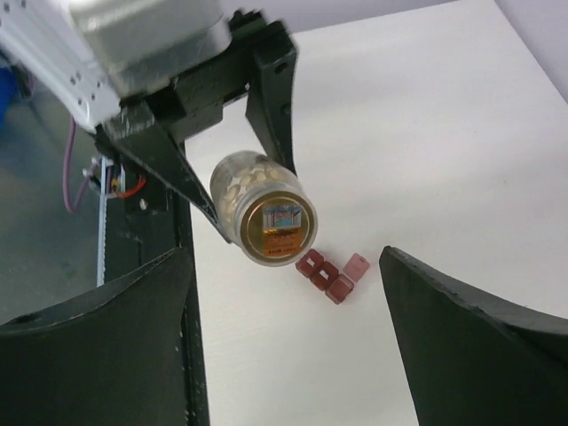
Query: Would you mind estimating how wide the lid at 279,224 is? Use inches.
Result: Roughly 1.5 inches
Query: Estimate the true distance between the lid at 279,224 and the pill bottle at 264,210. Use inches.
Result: Roughly 0.4 inches
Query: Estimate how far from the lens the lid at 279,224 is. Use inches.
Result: Roughly 6.5 inches
